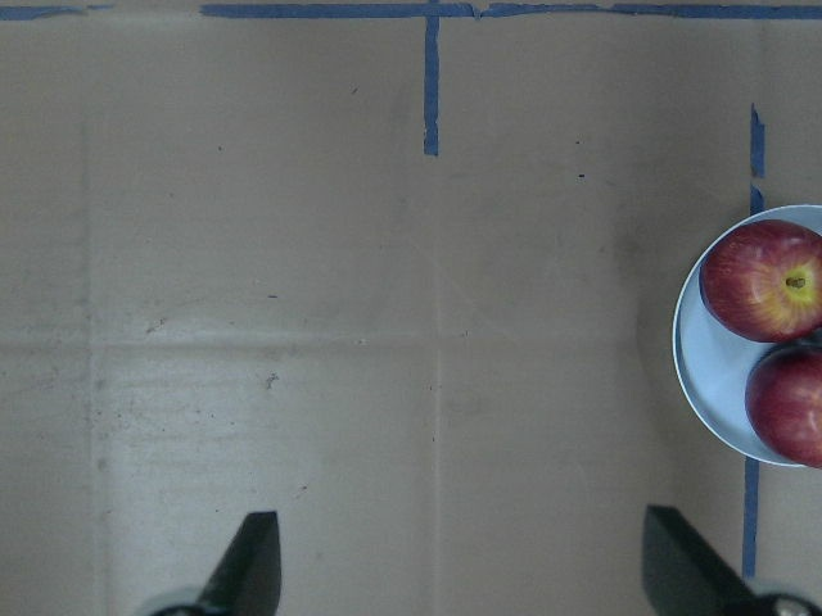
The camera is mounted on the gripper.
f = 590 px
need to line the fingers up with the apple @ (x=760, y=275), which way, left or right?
Looks like right.

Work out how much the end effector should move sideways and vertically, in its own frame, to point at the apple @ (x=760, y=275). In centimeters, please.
Move the gripper 19.7 centimeters right and 6.0 centimeters up.

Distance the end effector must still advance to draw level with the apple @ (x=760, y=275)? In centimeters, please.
About 20.4 centimeters along the axis.

